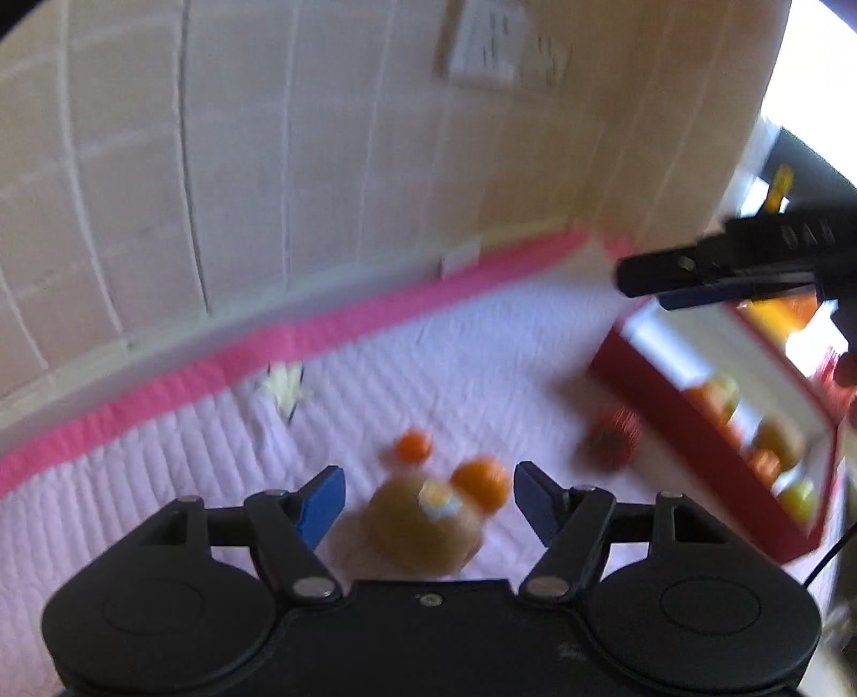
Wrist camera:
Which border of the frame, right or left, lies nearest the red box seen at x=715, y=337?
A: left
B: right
B
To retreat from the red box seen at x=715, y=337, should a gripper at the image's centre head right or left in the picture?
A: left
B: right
A
